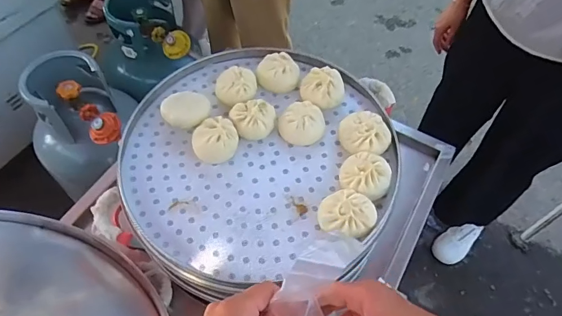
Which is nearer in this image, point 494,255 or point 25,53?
point 25,53

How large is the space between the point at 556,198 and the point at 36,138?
1.826 meters

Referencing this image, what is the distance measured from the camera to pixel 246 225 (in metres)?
0.639

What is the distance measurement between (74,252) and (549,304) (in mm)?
1511

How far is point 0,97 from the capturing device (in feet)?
4.324

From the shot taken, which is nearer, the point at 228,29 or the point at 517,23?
the point at 517,23

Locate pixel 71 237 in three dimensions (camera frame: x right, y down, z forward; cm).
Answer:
(-35.0, 13.3, 67.6)

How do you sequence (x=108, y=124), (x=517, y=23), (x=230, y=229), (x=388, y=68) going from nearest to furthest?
(x=230, y=229), (x=517, y=23), (x=108, y=124), (x=388, y=68)

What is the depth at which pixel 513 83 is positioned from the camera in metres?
0.932

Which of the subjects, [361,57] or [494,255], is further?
[361,57]

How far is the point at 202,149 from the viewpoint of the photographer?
26.52 inches

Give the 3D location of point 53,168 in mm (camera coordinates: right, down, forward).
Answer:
(-636, 29, 1132)

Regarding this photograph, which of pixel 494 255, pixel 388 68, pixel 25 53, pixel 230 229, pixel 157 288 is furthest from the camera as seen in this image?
pixel 388 68

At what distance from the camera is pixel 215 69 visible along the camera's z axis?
808 millimetres

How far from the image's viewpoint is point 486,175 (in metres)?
1.163

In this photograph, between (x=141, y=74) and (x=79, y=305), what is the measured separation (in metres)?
0.772

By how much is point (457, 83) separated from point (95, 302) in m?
0.977

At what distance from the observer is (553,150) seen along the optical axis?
38.55 inches

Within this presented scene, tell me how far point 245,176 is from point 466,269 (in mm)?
1127

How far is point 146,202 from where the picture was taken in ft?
2.142

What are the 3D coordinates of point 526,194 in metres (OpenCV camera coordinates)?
(0.977, 0.147, 1.607)

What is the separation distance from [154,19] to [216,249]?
2.723ft

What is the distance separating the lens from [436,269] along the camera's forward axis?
1484 mm
